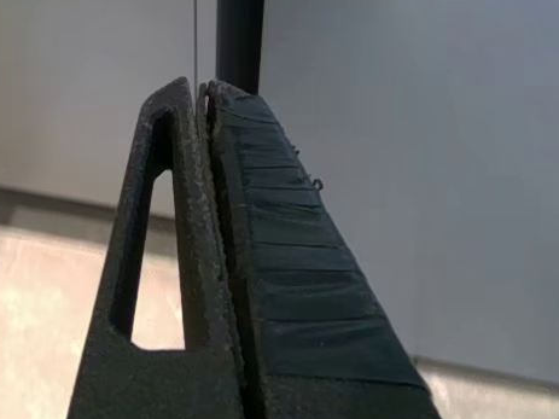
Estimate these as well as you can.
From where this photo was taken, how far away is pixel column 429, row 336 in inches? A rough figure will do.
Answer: Looks like 34in.
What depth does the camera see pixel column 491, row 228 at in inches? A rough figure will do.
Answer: Approximately 27in.
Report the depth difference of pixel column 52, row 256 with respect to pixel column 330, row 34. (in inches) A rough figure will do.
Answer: Close to 16in.
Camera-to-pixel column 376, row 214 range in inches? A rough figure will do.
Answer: Somewhere near 28in.
